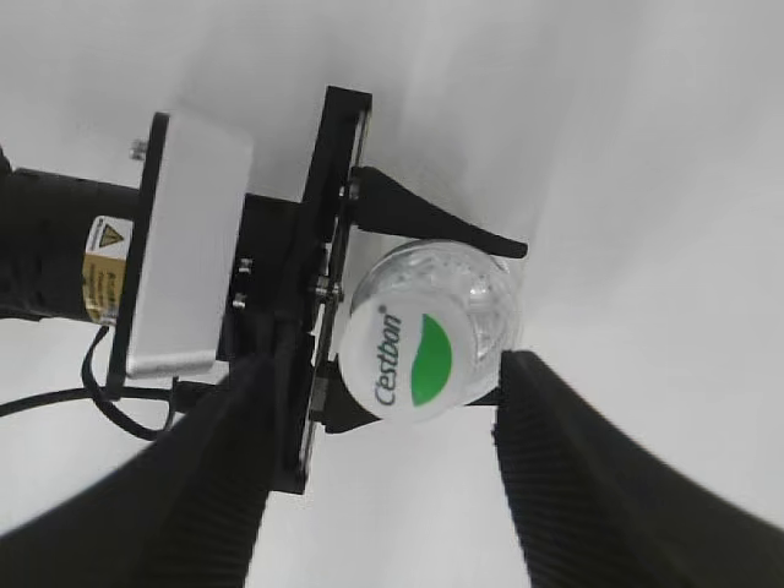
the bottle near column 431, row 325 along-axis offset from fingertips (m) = 0.014
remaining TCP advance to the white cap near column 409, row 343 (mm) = 13
